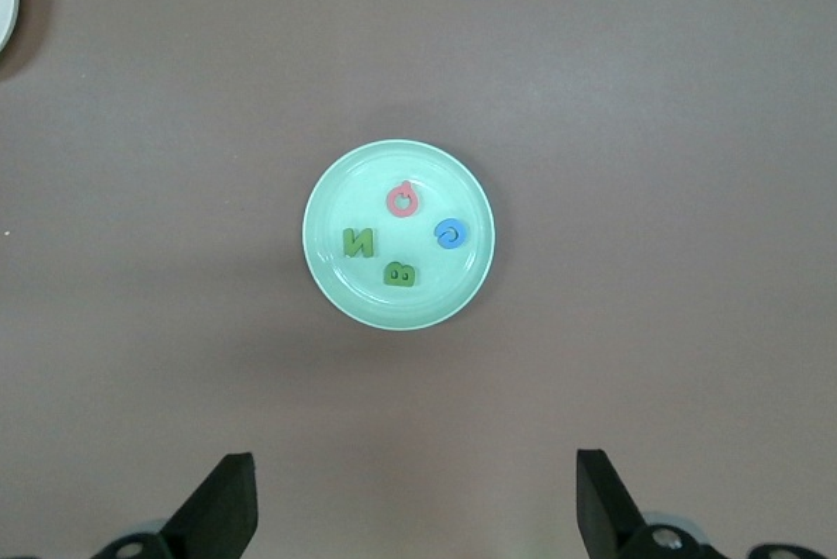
Please estimate how far the mint green plate seen at (400,256) lies ahead of the gripper tips along its pointing axis. Answer in centimetres. Round it. Digits only. Answer: 43
sideways move needed to align with the mint green plate seen at (400,256) in centimetres? Round it. Answer: left: 4
In the gripper's camera frame: up or down to point at the mint green plate seen at (400,256)? Answer: up
